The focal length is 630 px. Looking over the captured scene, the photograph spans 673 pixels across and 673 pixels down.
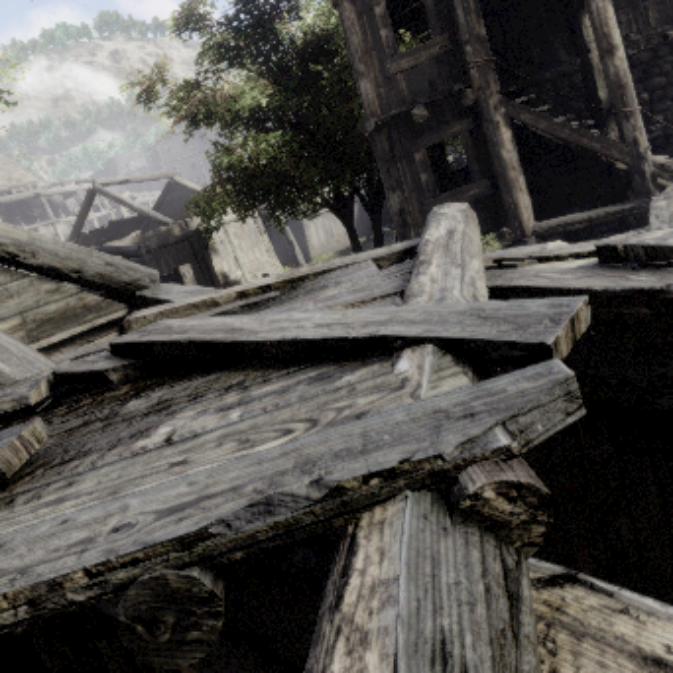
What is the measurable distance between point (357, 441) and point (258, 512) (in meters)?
0.31

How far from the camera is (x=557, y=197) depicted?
1359cm

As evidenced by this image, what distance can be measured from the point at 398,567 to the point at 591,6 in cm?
1207

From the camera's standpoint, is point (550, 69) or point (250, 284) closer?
point (250, 284)

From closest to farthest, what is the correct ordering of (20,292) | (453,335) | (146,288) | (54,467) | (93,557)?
(93,557), (453,335), (54,467), (20,292), (146,288)

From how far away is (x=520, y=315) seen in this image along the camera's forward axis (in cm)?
221

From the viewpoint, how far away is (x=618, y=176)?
13.1m

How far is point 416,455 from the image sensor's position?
1.47 m

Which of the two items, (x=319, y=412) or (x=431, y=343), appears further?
(x=431, y=343)

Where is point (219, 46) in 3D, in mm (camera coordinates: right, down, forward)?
(-3697, -9278, 19560)

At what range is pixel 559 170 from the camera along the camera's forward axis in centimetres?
1343

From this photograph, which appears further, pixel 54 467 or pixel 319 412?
pixel 54 467

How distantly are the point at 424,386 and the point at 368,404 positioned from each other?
0.18m

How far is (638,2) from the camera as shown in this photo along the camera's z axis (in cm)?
1216

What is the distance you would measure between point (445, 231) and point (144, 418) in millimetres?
2248

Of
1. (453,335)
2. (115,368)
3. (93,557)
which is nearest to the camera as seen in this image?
(93,557)

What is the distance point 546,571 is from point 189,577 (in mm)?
880

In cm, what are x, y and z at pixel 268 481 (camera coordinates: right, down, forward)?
(-16, 35, 159)

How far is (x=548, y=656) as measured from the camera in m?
1.38

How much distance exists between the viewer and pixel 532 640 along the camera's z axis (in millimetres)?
1221

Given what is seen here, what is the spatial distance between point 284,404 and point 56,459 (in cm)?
94

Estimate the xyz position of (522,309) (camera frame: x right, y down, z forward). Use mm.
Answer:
(681, -101, 2260)

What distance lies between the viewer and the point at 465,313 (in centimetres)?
237
